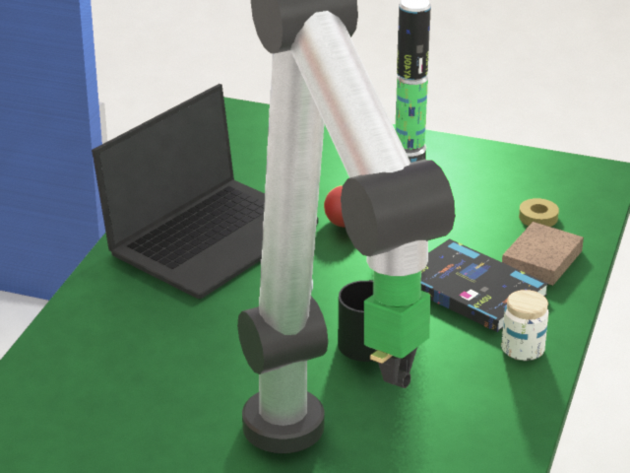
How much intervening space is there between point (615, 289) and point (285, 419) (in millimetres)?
1982

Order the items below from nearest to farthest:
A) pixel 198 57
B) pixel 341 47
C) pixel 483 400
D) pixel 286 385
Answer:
pixel 341 47
pixel 286 385
pixel 483 400
pixel 198 57

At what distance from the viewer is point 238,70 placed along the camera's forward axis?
16.757 feet

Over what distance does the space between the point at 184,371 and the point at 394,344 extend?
2.216 ft

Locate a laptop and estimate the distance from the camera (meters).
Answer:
(180,198), 2.801 meters

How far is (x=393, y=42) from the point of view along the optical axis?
528.5 centimetres

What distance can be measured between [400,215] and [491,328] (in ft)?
2.72

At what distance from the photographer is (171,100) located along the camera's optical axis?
493.3cm

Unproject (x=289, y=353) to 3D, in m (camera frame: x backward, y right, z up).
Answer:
(-2.187, -0.035, -0.163)

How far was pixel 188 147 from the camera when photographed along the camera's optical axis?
9.133ft

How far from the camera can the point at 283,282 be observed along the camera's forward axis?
2.12 metres

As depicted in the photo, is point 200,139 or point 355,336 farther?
point 200,139

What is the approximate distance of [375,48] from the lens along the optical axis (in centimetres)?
524.6

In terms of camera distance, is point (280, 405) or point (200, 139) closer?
point (280, 405)

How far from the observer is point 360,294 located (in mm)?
2490

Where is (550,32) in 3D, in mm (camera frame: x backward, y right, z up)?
(-5361, 809, 701)

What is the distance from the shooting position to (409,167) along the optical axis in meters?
1.78

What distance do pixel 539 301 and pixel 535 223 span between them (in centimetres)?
33.9
